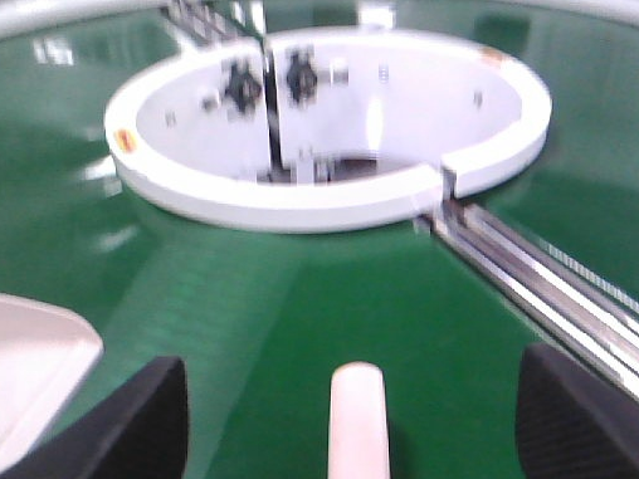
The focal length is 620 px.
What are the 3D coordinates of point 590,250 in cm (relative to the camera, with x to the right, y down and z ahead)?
(29.3, 1.2, 66.1)

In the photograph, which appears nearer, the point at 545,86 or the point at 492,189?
the point at 492,189

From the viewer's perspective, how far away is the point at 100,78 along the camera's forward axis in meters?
1.099

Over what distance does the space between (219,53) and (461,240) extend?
1.974ft

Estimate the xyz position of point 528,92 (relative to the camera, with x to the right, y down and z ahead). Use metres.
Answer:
(0.312, -0.220, 0.915)

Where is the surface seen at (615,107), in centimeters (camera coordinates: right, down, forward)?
(47.0, -21.0, 97.0)

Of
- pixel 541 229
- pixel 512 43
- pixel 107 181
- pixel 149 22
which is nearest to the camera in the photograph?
pixel 541 229

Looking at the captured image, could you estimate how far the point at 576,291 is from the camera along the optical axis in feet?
1.980

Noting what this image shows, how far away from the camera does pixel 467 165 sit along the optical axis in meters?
0.737

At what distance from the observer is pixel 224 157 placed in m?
1.110

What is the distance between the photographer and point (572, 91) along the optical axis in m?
1.027

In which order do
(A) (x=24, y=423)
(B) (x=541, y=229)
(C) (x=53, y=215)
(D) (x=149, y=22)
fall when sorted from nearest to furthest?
(A) (x=24, y=423), (B) (x=541, y=229), (C) (x=53, y=215), (D) (x=149, y=22)

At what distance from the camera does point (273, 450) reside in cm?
46.6

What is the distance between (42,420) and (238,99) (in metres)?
0.712

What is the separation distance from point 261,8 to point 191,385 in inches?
45.84

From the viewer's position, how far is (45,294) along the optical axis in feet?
2.052

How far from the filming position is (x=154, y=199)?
0.744 metres

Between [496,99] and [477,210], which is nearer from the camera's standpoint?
[477,210]

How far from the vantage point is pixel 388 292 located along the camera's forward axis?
0.610 m

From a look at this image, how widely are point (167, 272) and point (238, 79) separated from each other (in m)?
0.529

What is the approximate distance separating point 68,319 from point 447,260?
1.211 ft

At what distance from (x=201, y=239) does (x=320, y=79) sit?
56.1 cm
